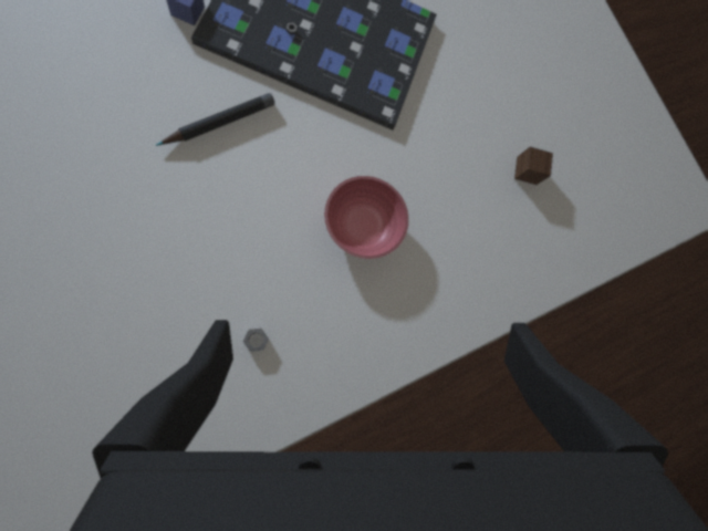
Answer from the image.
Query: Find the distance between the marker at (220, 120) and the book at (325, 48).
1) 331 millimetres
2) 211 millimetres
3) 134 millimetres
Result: 3
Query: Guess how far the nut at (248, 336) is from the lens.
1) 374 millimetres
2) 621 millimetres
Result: 1
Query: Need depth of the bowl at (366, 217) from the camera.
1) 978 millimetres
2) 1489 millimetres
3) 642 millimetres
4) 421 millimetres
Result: 4
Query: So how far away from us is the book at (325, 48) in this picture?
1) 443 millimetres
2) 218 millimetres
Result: 1
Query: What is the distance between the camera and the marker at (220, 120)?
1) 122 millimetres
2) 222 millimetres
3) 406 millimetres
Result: 3
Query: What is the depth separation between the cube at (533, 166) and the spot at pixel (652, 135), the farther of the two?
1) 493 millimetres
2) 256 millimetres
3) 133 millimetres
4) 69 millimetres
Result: 4
